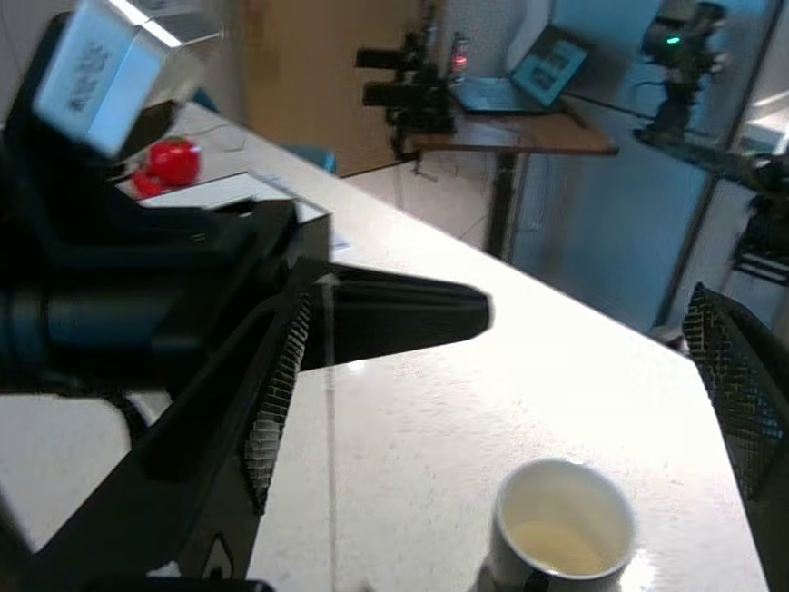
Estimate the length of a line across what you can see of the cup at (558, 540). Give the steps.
Actual size ~ 9.5 cm
Endpoints: (488, 562), (632, 519)
Apparent size = sqrt((632 - 488)**2 + (562 - 519)**2) = 150 px
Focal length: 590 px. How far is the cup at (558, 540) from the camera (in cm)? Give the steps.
Depth = focal length * actual size / apparent size = 590 * 9.5 / 150 = 37.4 cm
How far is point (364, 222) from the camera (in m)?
0.863
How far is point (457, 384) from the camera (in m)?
0.598
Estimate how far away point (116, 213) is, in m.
0.201
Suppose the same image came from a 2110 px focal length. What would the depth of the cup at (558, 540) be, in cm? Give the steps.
Depth = focal length * actual size / apparent size = 2110 * 9.5 / 150 = 133.6 cm
